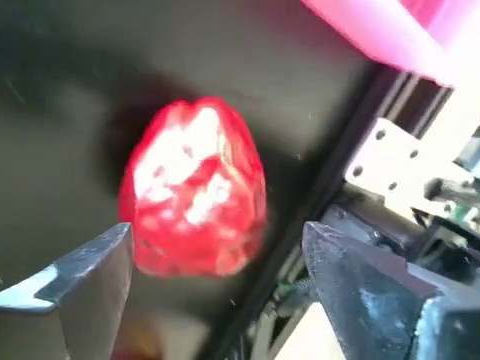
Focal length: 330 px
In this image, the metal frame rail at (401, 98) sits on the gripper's right.
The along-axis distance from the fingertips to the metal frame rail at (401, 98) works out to 5.6 in.
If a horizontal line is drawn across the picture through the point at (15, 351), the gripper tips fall above it.
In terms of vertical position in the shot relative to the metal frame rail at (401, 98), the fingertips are further down.
